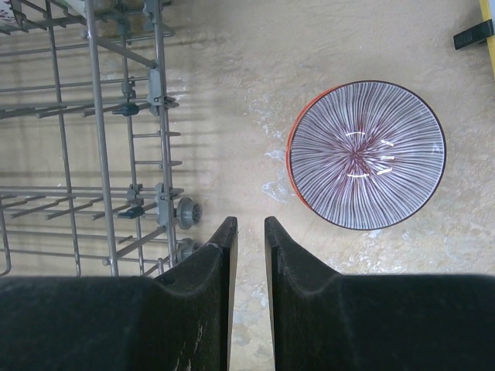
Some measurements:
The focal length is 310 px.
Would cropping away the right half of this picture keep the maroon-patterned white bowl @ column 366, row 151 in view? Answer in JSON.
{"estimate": "no"}
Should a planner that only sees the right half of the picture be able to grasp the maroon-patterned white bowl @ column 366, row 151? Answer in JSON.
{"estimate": "yes"}
